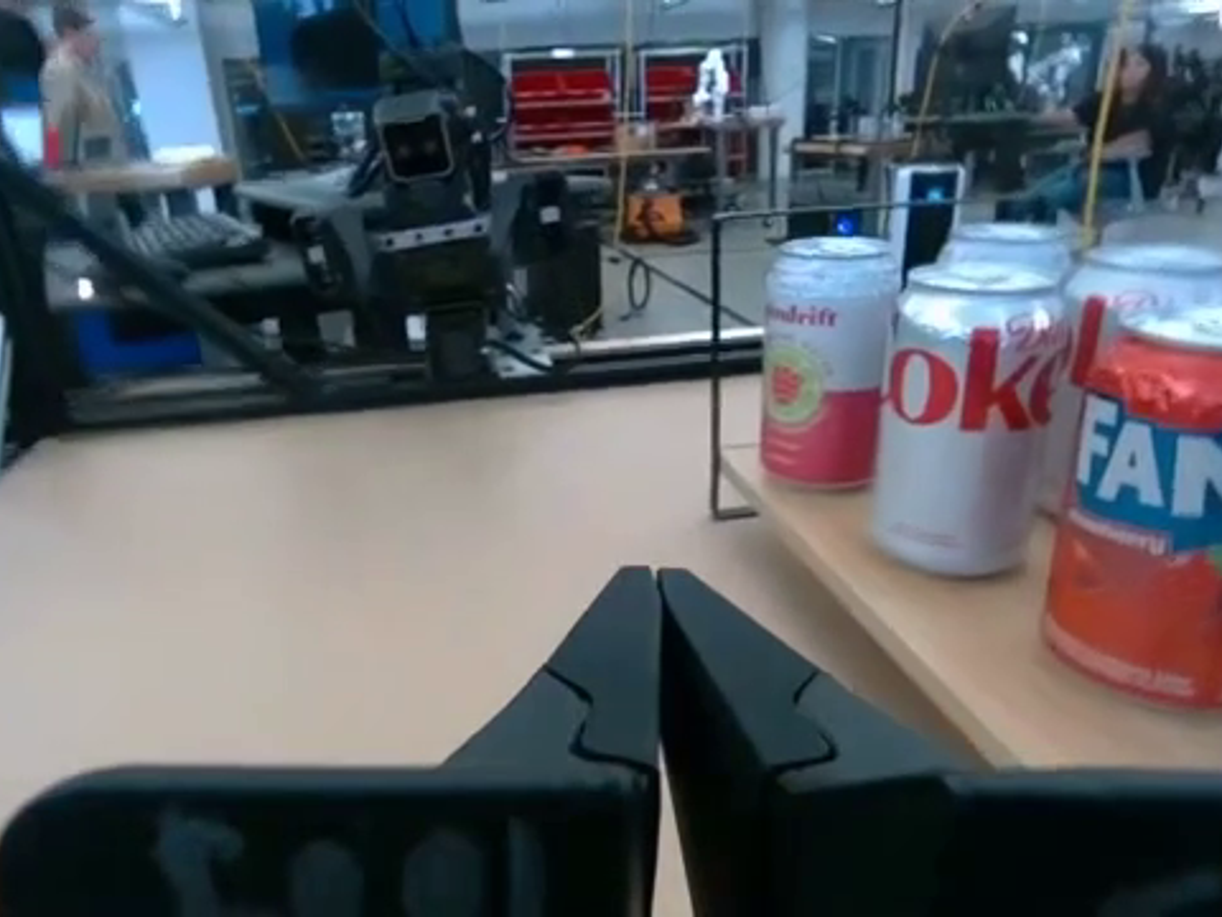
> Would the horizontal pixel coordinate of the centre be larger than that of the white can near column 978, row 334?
No.
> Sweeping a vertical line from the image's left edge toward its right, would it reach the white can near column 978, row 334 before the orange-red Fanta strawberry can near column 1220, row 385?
Yes.
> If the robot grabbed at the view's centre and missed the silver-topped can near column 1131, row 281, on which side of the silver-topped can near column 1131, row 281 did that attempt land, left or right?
Left.
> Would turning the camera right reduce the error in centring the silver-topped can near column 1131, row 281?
Yes.
